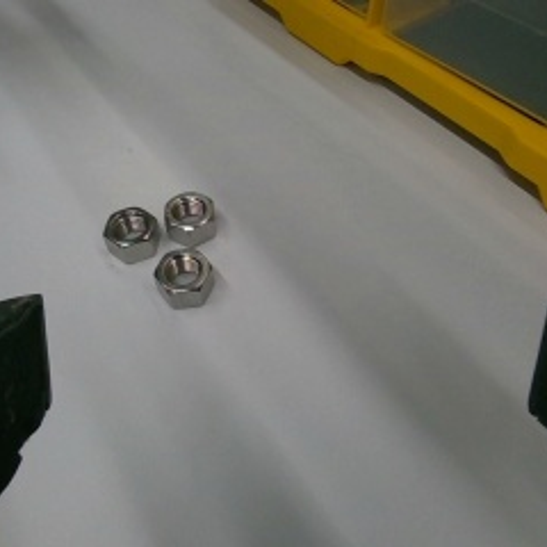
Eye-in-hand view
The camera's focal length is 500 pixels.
The breadth of the small silver hexagonal steel nut @ (183, 270) is about 22 mm.
